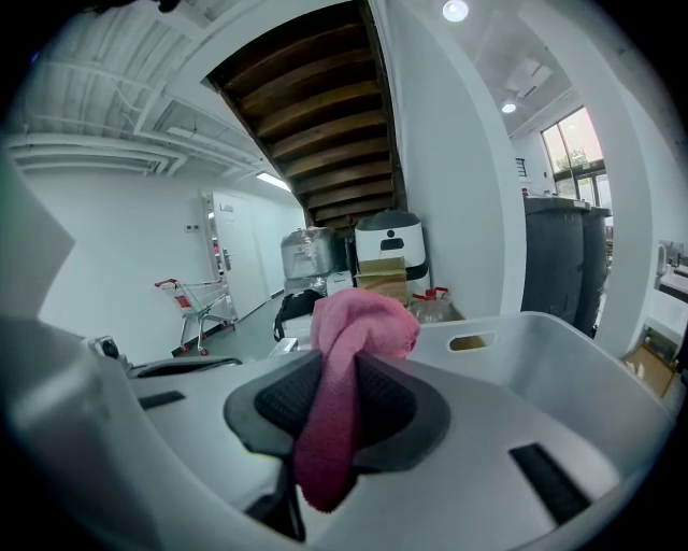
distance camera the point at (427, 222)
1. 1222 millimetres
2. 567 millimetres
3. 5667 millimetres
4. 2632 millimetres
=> 1
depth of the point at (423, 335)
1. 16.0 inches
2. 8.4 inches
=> 2
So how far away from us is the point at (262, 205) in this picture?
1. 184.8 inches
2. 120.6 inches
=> 2
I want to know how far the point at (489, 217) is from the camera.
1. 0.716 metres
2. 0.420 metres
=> 2
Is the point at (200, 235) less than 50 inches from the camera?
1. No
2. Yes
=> 1
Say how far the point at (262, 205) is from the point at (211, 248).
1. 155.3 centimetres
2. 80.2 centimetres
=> 1
